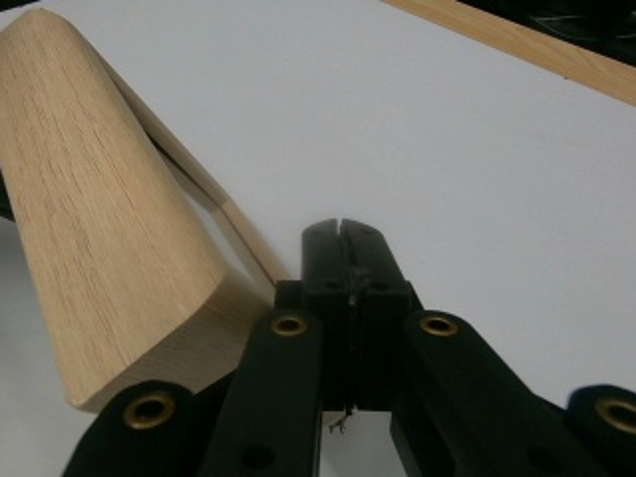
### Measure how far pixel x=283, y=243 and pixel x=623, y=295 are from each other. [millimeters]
~163 millimeters

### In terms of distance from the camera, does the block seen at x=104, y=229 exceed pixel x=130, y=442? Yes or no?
yes

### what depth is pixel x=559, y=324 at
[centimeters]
~20 centimeters

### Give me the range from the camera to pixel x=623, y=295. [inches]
~8 inches

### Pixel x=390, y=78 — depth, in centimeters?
~32 centimeters

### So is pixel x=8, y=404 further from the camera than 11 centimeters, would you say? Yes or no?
yes

